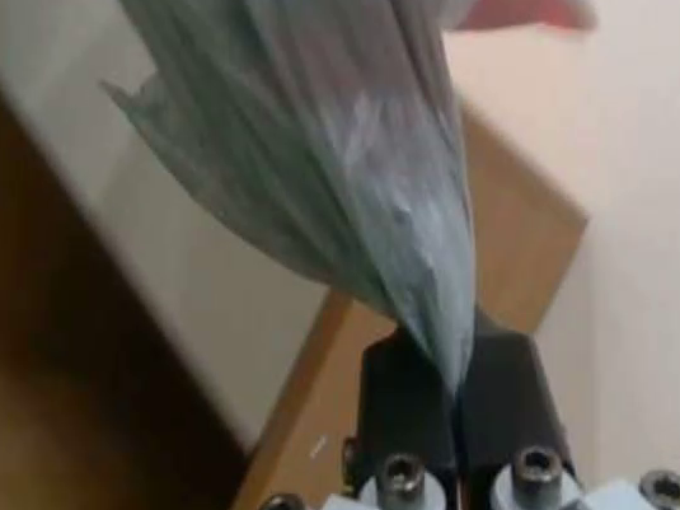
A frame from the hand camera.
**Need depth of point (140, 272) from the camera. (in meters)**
0.368 meters.

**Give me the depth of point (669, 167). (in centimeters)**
50.4 centimeters.

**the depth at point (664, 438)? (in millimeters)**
491 millimeters.

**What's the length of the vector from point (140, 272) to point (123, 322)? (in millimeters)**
381 millimeters.

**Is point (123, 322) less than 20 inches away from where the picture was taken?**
Nope.

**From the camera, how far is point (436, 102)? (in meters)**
0.114 meters.

